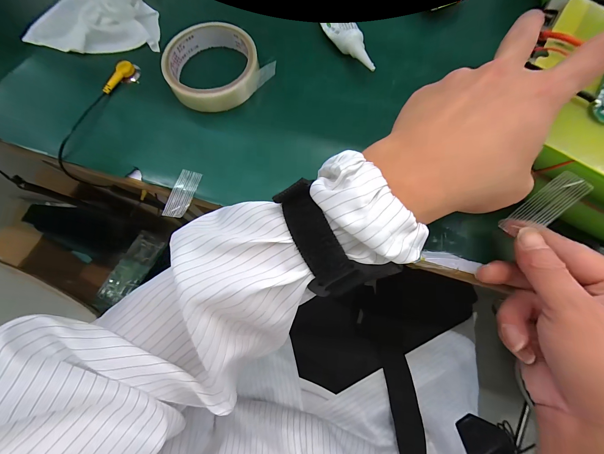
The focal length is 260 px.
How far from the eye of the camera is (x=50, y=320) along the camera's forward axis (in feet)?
0.425

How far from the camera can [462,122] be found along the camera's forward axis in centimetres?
13.3

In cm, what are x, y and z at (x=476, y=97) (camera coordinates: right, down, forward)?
(9.3, -6.9, 13.9)

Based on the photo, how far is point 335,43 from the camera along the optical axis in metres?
0.270

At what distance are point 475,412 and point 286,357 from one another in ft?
0.779

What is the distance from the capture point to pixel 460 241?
21.9cm

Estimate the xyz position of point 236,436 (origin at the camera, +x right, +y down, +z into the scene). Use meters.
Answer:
(-0.059, 0.189, 0.236)

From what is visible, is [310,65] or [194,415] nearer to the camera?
[194,415]

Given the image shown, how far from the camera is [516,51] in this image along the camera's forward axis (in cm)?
15.1

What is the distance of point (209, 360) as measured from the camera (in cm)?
13.8

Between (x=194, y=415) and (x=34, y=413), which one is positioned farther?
(x=194, y=415)

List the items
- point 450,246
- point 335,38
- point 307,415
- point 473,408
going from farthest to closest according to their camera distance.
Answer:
point 473,408, point 335,38, point 307,415, point 450,246

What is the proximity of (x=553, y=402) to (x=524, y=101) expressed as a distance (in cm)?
17.7

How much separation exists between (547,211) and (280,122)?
23.0cm

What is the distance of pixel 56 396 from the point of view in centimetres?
13.7

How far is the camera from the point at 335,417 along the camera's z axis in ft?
0.946

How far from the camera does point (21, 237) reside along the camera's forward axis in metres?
0.894

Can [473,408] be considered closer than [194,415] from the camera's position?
No

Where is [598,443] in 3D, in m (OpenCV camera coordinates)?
(0.157, 0.114, 0.138)

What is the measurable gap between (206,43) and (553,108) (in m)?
0.302

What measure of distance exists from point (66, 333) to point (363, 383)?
293 mm

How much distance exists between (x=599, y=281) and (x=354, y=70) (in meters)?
0.260

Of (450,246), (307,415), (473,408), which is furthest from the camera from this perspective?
(473,408)
